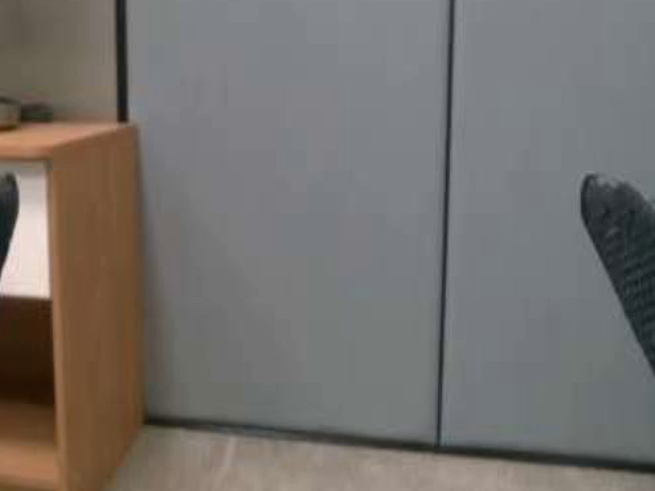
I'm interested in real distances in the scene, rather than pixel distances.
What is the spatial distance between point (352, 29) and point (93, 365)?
573mm

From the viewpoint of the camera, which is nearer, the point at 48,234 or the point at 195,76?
the point at 48,234

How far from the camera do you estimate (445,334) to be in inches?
43.99

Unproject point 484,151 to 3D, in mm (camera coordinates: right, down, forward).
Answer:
(244, -113, 1051)

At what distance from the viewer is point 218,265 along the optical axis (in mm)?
1131

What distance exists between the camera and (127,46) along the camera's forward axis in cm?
106.9

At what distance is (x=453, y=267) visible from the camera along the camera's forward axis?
1094mm

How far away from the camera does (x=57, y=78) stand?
42.82 inches

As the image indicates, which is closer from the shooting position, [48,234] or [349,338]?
[48,234]

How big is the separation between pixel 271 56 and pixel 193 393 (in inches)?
19.16

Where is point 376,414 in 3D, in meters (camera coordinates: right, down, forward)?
(0.079, 0.220, 1.159)

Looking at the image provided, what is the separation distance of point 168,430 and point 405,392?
42.6cm

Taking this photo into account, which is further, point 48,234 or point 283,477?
point 283,477

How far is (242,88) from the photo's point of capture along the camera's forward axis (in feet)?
3.495

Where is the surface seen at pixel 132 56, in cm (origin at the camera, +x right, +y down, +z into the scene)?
(-33.9, -24.6, 107.1)

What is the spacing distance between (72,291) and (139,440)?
31.4 cm

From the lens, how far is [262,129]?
3.532 feet

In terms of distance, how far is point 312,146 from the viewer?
1.075 meters

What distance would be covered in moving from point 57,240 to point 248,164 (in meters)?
0.354

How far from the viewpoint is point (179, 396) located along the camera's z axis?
1.189m

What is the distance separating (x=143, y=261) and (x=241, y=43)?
13.72 inches
